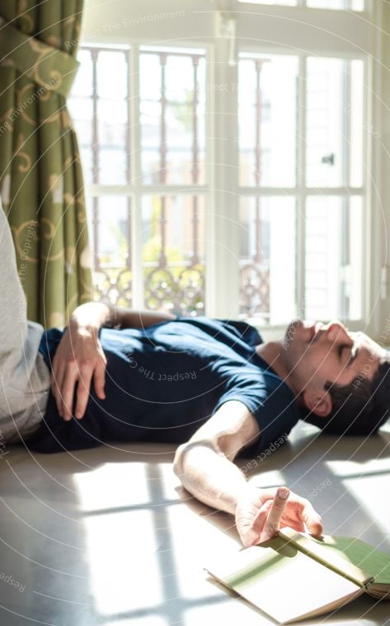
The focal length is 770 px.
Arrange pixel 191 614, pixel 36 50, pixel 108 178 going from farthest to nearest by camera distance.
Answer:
pixel 108 178
pixel 36 50
pixel 191 614

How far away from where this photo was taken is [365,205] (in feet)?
8.77

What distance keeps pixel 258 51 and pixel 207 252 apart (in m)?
0.65

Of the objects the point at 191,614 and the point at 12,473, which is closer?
the point at 191,614

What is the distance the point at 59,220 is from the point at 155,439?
0.86 meters

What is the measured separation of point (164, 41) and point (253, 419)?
1.41 metres

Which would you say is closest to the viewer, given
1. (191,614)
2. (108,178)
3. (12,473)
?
(191,614)

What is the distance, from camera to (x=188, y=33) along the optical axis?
2.36 meters

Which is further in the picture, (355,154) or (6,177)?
(355,154)

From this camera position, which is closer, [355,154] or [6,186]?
[6,186]

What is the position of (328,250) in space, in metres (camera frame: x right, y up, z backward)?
(0.48, 0.22, -2.74)

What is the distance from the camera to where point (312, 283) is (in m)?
2.67

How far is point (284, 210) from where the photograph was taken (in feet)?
8.67

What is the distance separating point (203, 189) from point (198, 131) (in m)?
0.21

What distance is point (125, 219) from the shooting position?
242cm

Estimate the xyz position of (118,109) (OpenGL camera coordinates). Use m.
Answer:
(-0.23, 0.62, -2.34)

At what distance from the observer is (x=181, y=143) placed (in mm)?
2742

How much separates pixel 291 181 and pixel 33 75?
95 centimetres

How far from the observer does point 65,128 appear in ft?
6.88

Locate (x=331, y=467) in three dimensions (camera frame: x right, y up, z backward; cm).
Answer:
(24, -28, -137)

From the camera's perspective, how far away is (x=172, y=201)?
99.8 inches

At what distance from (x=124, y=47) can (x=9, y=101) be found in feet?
1.46

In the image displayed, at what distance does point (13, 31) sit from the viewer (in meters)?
2.02
